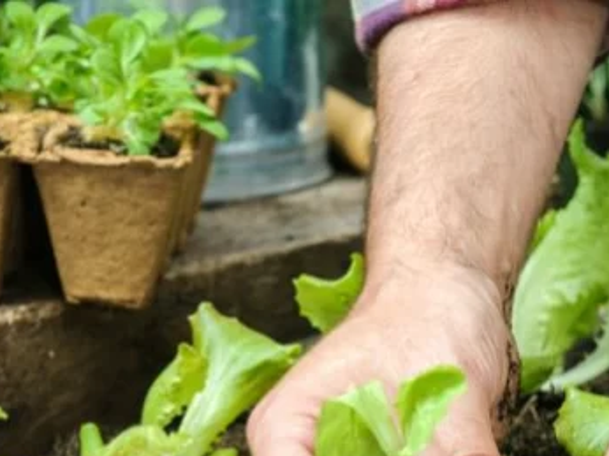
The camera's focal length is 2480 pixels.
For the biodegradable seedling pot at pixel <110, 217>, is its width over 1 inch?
Yep.
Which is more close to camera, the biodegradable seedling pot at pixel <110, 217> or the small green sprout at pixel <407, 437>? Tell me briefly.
The small green sprout.
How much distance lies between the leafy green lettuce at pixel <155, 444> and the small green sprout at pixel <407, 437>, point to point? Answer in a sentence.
It's about 6.4 inches.
